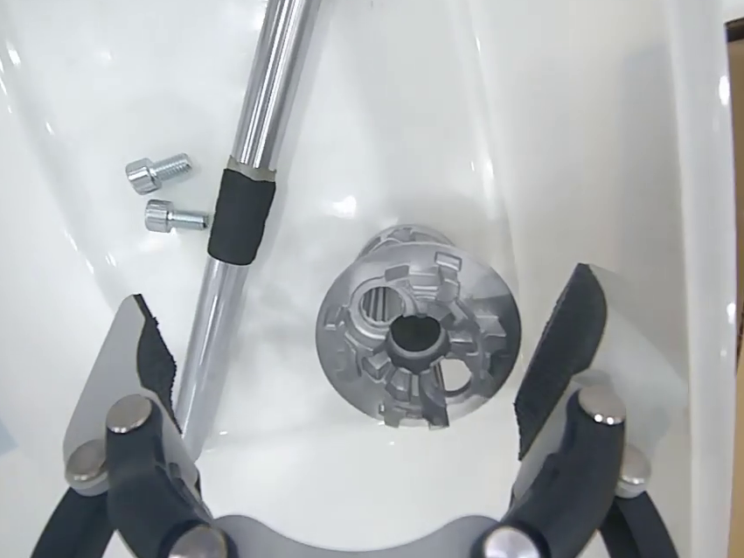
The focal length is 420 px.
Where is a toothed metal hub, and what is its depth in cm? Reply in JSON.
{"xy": [416, 328], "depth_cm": 11.3}
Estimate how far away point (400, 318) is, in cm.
11.3
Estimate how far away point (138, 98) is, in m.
0.15
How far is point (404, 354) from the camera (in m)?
0.11
